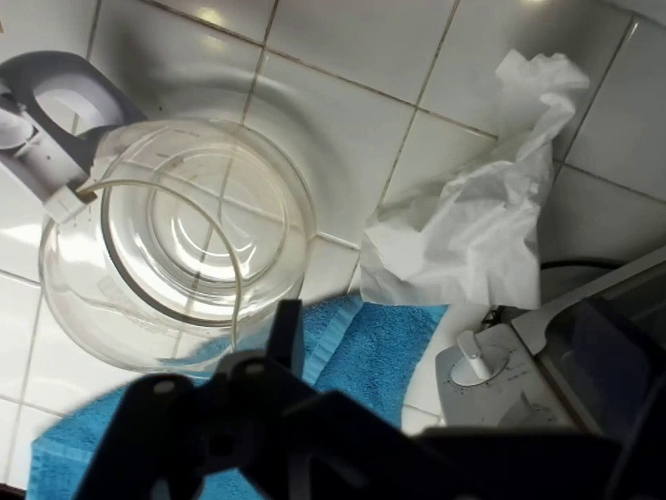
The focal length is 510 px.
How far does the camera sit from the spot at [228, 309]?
around 40.0cm

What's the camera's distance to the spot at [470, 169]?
around 35.2cm

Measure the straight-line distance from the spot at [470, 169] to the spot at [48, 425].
around 41.2cm

